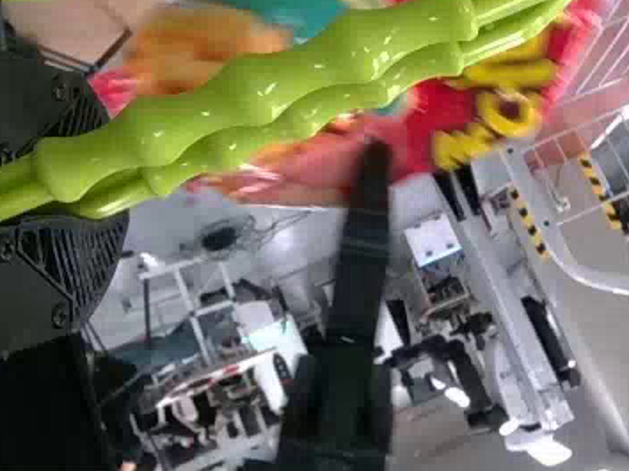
nearer to lens (the point at (x=125, y=13) / the point at (x=350, y=466)) = the point at (x=350, y=466)
nearer to lens (the point at (x=352, y=418) / the point at (x=473, y=185)) = the point at (x=352, y=418)
nearer to lens (the point at (x=350, y=269) / the point at (x=107, y=2)) = the point at (x=350, y=269)
3D distance between the point at (x=352, y=418) and the point at (x=539, y=194) = 0.38 m
